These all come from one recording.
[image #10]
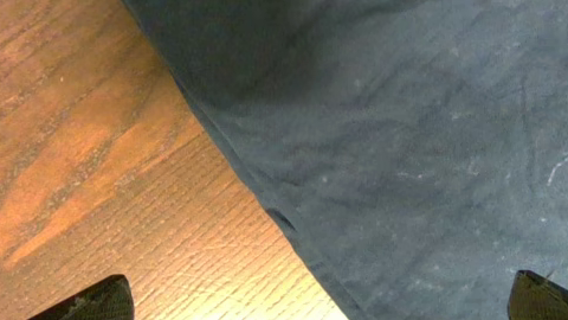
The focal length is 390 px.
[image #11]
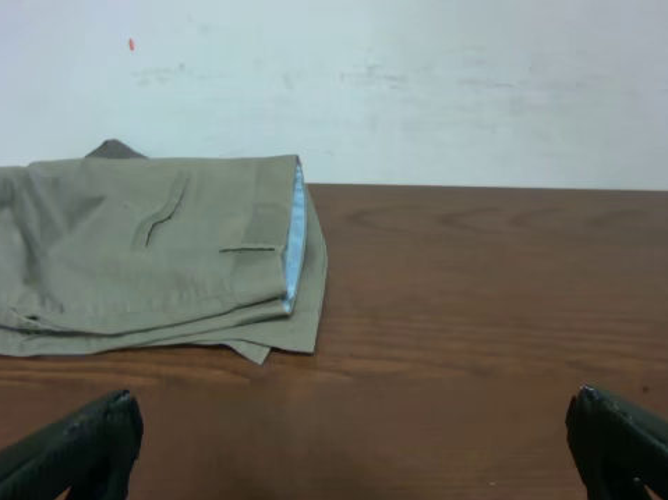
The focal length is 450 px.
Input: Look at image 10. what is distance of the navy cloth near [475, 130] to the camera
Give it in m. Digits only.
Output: 0.205
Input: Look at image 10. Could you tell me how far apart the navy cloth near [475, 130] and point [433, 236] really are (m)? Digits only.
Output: 0.063
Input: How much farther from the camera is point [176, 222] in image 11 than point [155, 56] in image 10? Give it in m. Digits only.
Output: 0.200
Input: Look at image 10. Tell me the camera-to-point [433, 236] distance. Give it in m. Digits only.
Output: 0.206
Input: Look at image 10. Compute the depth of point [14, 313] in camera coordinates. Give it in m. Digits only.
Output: 0.197
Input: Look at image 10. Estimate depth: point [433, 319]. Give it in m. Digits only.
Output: 0.208
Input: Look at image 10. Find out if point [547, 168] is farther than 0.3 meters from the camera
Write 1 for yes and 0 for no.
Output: 0
